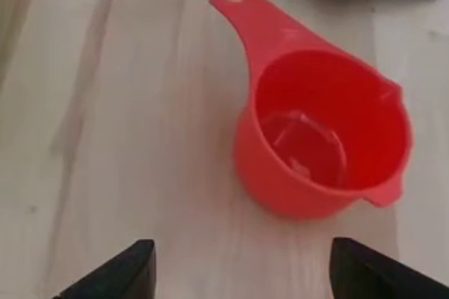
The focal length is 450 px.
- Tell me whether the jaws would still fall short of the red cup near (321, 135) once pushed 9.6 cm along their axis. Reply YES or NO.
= YES
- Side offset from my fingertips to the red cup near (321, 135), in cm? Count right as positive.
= +6.3
